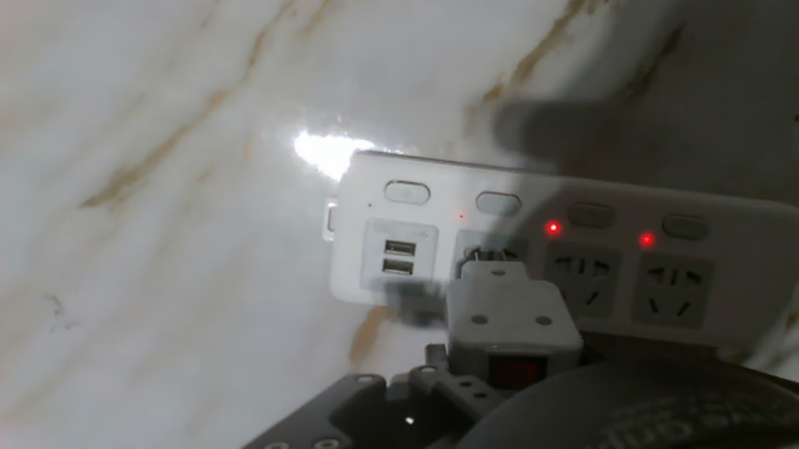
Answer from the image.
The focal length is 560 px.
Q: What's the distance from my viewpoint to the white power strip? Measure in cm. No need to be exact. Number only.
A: 26
